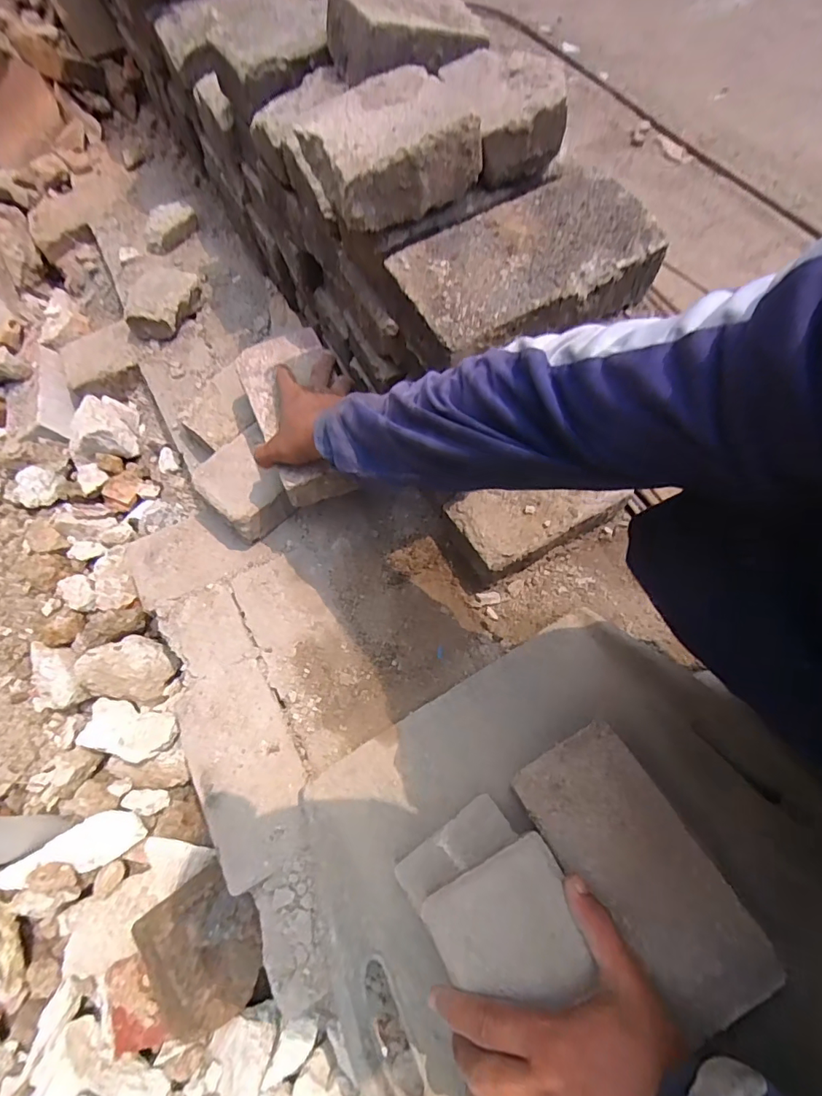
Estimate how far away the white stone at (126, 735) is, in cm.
64.7
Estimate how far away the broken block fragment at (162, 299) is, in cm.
80.5
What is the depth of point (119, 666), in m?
0.64
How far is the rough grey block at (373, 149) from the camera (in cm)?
39.9
